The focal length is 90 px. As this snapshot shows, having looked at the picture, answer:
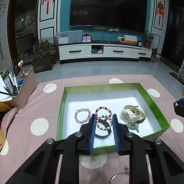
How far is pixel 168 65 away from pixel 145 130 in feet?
8.875

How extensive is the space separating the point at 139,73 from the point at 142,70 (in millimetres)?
165

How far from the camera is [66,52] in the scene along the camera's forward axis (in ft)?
5.185

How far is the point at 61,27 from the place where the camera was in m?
1.525

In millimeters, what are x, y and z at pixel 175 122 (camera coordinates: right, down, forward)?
(321, 123, 247)

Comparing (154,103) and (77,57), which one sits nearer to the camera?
(154,103)

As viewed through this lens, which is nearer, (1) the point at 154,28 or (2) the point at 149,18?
(2) the point at 149,18

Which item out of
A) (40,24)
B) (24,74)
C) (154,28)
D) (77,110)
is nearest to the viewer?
(77,110)

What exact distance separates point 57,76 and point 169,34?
311.7 centimetres

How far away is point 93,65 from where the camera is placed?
1692mm

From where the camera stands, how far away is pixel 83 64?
5.669ft

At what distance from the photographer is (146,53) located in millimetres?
1795

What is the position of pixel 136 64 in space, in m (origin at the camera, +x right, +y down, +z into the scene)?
(0.945, -0.589, 1.799)

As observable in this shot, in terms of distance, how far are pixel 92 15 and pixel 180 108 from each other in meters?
2.015

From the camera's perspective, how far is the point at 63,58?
166.2 cm

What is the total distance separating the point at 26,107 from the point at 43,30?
1.900 meters

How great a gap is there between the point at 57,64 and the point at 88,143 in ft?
6.233

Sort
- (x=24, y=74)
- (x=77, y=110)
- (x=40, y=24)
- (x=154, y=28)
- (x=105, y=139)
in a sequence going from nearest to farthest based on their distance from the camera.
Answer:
(x=105, y=139), (x=77, y=110), (x=24, y=74), (x=40, y=24), (x=154, y=28)

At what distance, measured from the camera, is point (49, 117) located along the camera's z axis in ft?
0.971

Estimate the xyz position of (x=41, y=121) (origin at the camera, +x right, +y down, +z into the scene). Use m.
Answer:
(-0.178, 0.099, 0.282)

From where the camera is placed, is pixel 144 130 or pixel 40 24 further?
pixel 40 24

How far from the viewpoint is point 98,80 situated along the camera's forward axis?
0.465 meters

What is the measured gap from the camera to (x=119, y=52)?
5.661 feet
